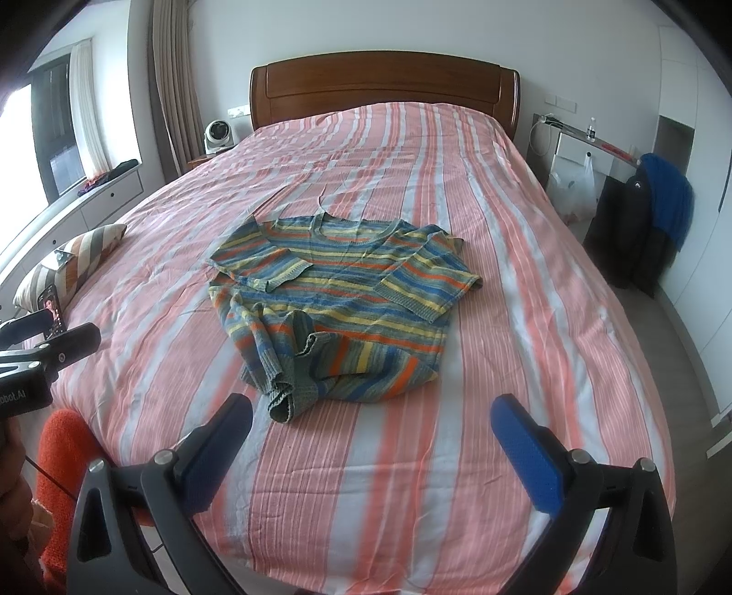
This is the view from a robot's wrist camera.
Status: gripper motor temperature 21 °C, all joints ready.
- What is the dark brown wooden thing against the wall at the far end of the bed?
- A headboard
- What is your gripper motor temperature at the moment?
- My gripper motor temperature is 21 °C.
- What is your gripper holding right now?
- Nothing
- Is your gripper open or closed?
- Open
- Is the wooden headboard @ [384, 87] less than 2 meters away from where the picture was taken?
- Yes.
